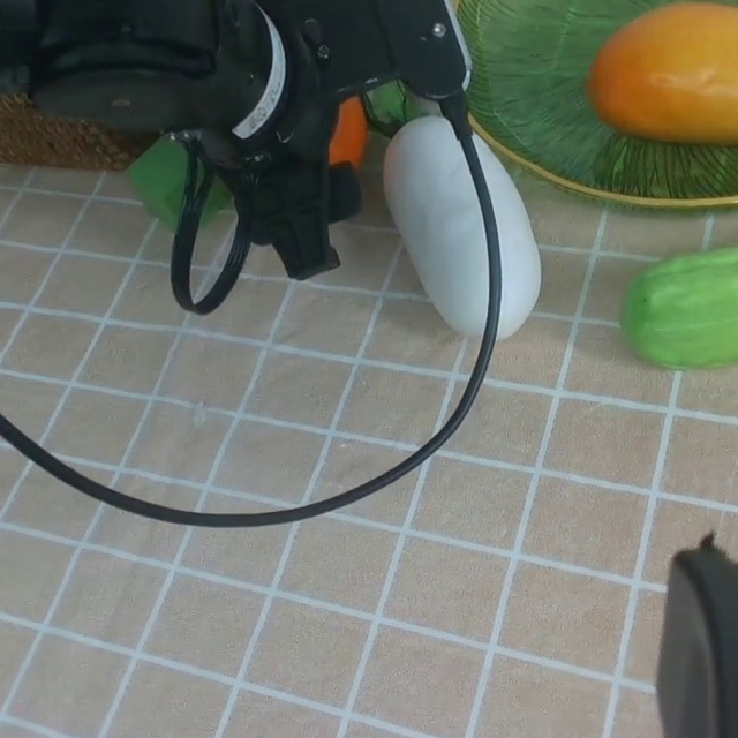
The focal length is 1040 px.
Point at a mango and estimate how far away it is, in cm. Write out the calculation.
Pixel: (714, 74)
Opposite edges: (721, 145), (731, 5)
Span in the image = sqrt((731 - 721)**2 + (145 - 5)**2) = 140 px
Actual span ~ 6.1 cm
Depth = focal length * actual span / span in the image = 1040 * 6.1 / 140 = 45.3 cm
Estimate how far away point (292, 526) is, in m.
0.46
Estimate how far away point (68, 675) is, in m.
0.44
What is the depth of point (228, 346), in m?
0.52
